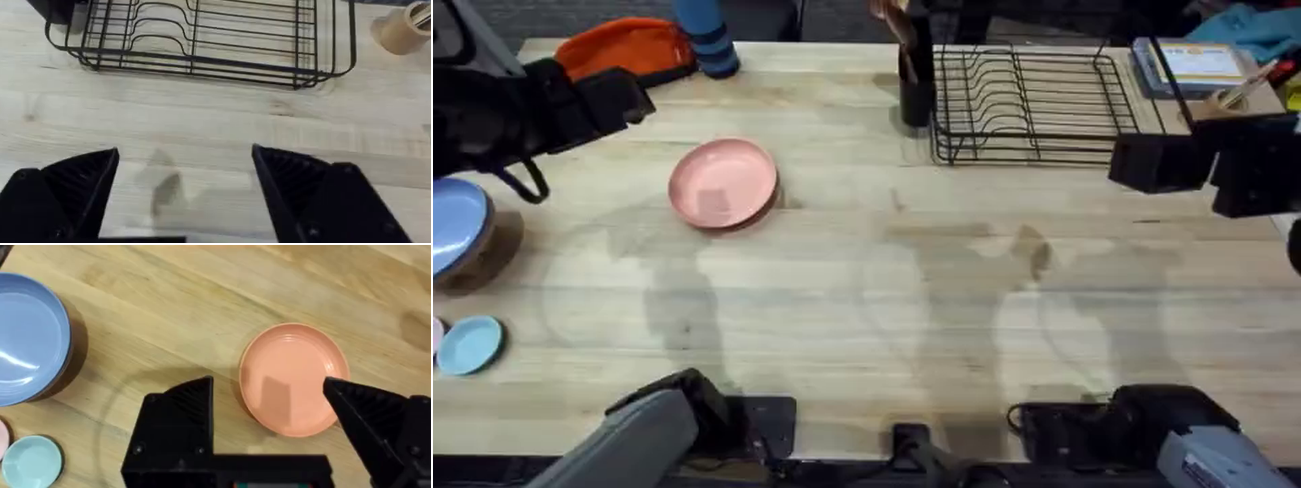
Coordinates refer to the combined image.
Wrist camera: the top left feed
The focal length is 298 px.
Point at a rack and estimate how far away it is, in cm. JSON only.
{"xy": [201, 23], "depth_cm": 49.2}
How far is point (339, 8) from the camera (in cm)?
50.2
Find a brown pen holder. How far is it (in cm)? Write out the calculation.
Location: (406, 23)
Endpoints: (396, 9), (419, 49)
Size in pixels = √((419 - 396)² + (49 - 9)²) = 46 px
Actual size ≈ 6.9 cm
Depth = focal length × actual size / size in pixels = 298 × 6.9 / 46 = 44.7 cm
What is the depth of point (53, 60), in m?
0.48
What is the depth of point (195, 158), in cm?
43.7
